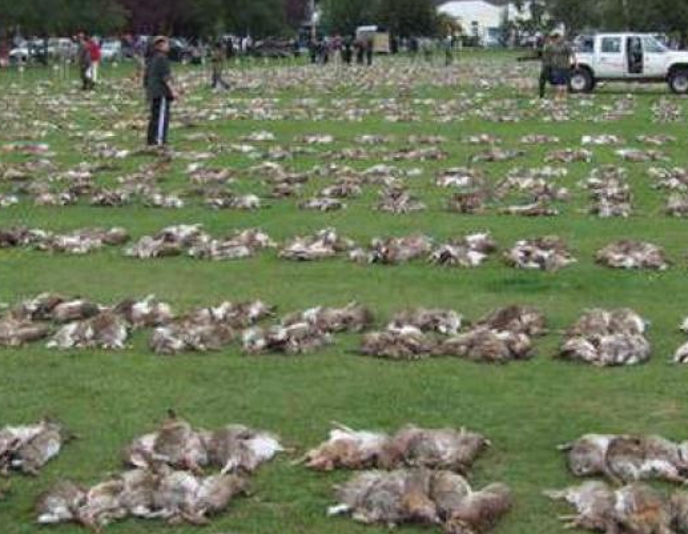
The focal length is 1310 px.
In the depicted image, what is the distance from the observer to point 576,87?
48.2 meters

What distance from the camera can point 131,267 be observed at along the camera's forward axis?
1474cm

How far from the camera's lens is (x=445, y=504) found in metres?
7.33

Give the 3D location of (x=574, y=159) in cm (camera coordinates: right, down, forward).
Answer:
(427, -200, 2434)

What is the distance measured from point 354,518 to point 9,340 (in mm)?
4986

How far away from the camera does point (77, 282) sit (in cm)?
1389

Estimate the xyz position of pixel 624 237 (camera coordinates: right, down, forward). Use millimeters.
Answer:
(3430, -359, 16067)

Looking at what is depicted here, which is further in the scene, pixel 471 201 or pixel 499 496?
pixel 471 201

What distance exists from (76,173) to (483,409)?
14532mm

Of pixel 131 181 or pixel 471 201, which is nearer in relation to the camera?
pixel 471 201

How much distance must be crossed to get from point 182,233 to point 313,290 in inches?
125

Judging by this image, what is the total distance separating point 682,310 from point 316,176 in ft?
36.7

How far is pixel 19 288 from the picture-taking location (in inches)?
537

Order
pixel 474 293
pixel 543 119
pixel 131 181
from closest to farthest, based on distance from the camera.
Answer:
1. pixel 474 293
2. pixel 131 181
3. pixel 543 119

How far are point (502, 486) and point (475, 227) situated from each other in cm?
958

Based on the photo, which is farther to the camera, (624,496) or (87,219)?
(87,219)

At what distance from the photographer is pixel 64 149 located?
2804 cm

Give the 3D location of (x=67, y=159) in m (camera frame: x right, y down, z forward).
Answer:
(-5.53, -2.15, 26.12)

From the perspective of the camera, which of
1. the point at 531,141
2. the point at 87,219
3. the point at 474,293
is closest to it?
the point at 474,293

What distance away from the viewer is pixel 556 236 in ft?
52.7

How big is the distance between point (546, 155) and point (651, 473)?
700 inches

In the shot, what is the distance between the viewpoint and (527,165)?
2374 centimetres

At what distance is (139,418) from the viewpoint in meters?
9.16
